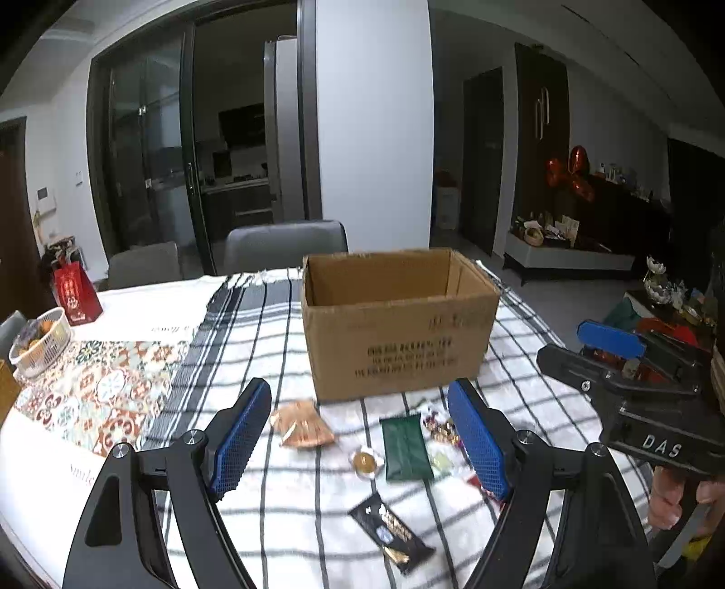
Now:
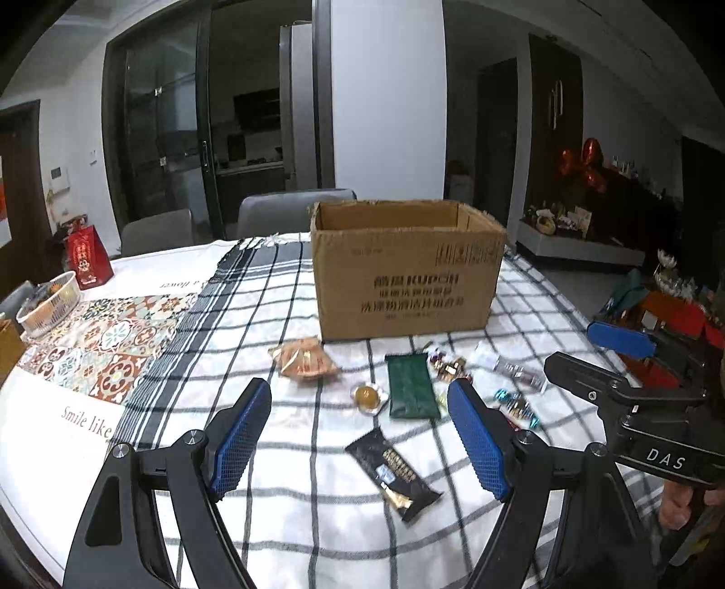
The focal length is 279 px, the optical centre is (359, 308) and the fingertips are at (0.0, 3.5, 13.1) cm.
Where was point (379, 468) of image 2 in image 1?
[378, 529]
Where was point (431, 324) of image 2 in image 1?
[423, 381]
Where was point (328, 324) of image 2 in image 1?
[323, 388]
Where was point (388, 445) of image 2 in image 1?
[386, 507]
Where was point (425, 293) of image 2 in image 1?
[417, 357]
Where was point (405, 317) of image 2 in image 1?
[398, 378]
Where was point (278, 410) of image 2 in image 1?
[282, 476]
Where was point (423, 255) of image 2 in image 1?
[416, 325]
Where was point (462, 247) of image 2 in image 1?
[456, 314]
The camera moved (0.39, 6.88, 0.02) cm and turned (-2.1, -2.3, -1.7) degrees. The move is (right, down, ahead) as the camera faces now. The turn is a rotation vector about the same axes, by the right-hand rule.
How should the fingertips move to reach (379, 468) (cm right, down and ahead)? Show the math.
Same point in image 1: (378, 529)
Lens distortion: too large to triangulate
Estimated depth ≈ 21.4 cm
Right of the camera ≈ 1.8 cm
Down from the camera ≈ 14.0 cm
Offset = (right, down, depth) − fingertips = (1.8, 14.0, 21.4) − (0.0, 3.5, 13.1) = (1.8, 10.5, 8.3) cm
Would closing now pinch that exact spot? no
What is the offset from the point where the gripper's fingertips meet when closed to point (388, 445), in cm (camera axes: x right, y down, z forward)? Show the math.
Same point in image 1: (386, 507)
Lens distortion: too large to triangulate
Estimated depth ≈ 23.5 cm
Right of the camera ≈ 2.7 cm
Down from the camera ≈ 12.6 cm
Offset = (right, down, depth) − fingertips = (2.7, 12.6, 23.5) − (0.0, 3.5, 13.1) = (2.7, 9.1, 10.4) cm
Would closing now pinch that exact spot? no
